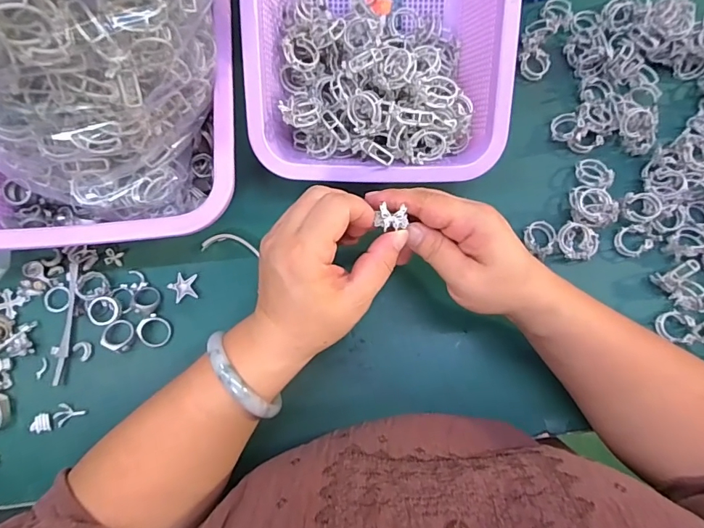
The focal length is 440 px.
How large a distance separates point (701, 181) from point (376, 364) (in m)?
0.314

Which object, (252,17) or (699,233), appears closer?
(252,17)

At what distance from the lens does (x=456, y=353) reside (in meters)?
0.357

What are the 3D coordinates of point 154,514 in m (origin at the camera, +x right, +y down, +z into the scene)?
(-0.119, 0.151, 0.264)

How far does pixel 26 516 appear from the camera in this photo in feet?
0.857

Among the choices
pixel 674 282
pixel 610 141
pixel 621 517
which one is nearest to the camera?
pixel 621 517

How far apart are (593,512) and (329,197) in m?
0.215

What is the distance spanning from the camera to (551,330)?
289mm

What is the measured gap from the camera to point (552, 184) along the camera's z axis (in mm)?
393

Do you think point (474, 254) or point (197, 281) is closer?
point (474, 254)

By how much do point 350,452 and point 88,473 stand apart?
0.163 m

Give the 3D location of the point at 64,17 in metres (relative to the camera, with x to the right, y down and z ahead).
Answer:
(-0.127, -0.109, 0.194)

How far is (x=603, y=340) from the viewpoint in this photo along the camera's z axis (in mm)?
283

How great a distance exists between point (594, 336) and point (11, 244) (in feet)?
1.267

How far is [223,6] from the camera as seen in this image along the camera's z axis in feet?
1.036

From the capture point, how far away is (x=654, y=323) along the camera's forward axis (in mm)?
364

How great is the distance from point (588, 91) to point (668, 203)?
122 mm

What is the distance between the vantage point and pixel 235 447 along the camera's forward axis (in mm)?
295

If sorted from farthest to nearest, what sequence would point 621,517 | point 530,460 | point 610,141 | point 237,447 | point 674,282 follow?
1. point 610,141
2. point 674,282
3. point 237,447
4. point 530,460
5. point 621,517

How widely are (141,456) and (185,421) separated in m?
0.033

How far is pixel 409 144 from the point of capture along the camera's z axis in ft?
1.079

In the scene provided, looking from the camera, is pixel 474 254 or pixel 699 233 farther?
pixel 699 233

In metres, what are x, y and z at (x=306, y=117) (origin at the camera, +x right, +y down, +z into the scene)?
(-0.035, -0.113, 0.338)
